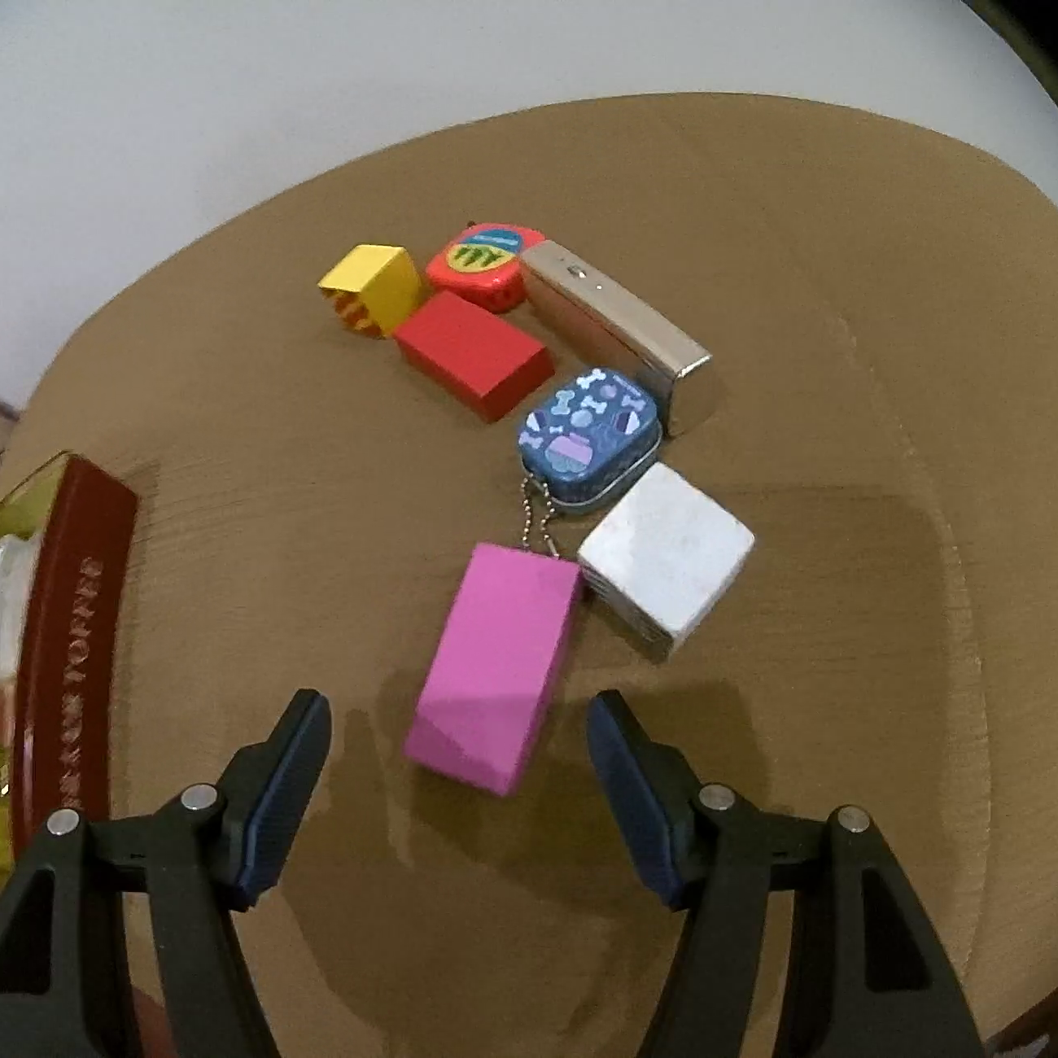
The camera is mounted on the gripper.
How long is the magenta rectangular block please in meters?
0.062 metres.
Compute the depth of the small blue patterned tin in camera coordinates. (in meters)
0.130 metres.
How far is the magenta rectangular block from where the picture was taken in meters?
0.122 metres.
